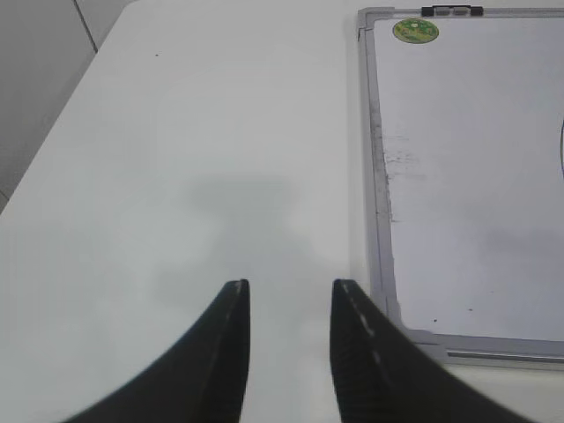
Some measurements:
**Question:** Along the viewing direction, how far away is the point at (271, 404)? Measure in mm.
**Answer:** 288 millimetres, roughly.

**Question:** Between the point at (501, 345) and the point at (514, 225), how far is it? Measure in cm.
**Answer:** Estimated: 10.6 centimetres.

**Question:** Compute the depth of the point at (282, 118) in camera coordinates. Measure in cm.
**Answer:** Somewhere near 46.9 centimetres.

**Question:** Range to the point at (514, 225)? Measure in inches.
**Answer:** Looks like 14.0 inches.

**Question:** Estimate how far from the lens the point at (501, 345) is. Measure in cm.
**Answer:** I'd estimate 29.5 centimetres.

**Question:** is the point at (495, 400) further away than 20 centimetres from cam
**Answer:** yes

